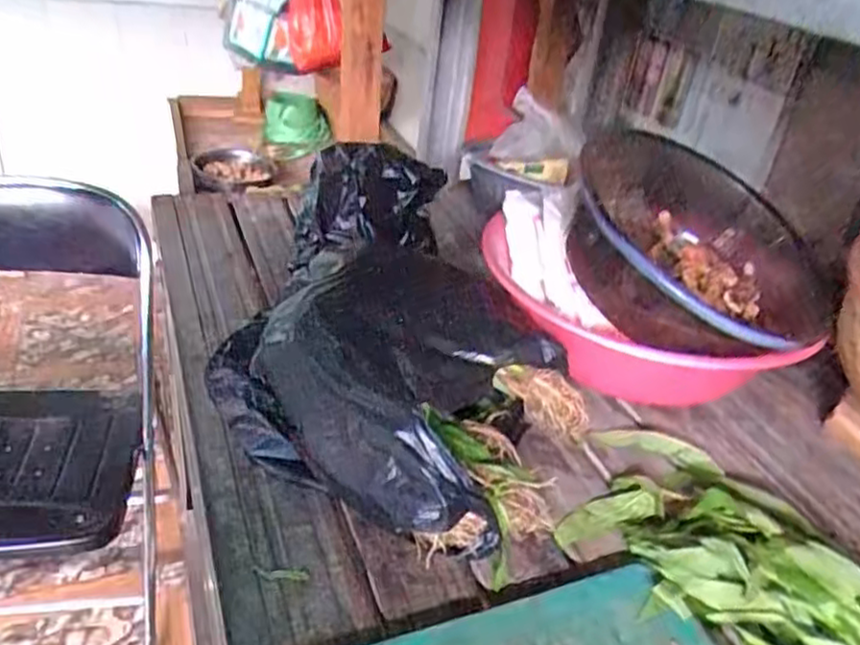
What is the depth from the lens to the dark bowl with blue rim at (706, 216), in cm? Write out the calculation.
Opposite edges: (568, 255), (815, 255)
Actual span parallel to the image plane ≈ 26.7 cm
Apparent span = 815 − 568 = 247 px
Focal length ≈ 710 px
Distance from the camera = focal length × actual span / apparent span = 710 × 26.7 / 247 = 76.7 cm
